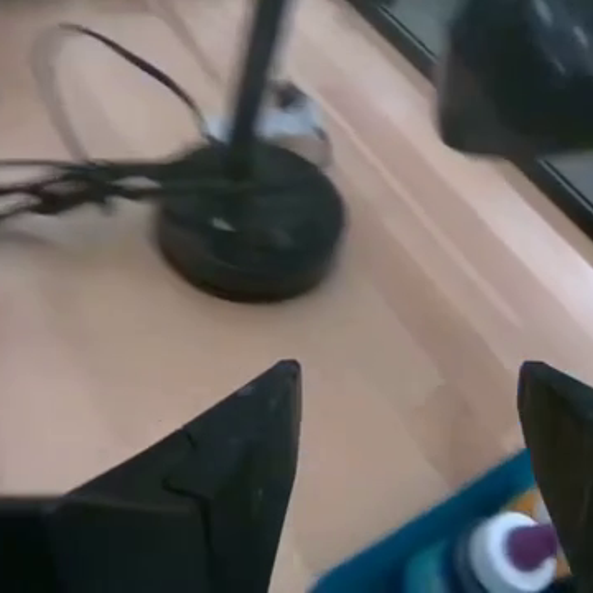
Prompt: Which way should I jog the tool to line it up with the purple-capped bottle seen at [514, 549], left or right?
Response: I'm going with right.

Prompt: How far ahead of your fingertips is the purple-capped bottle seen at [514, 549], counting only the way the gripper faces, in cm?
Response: 5.2 cm forward.

